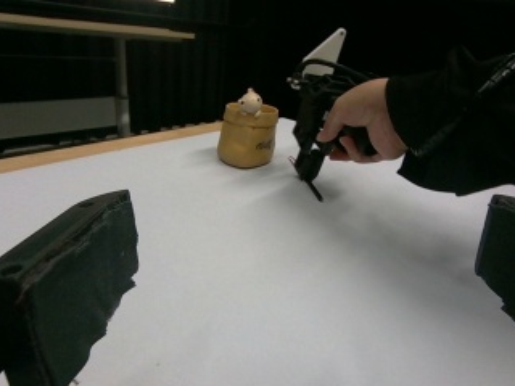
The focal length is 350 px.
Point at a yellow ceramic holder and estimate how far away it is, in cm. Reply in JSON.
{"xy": [247, 147], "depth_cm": 47.5}
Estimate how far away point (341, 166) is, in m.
0.556
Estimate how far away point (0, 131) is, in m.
1.481
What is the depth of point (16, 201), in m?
0.340
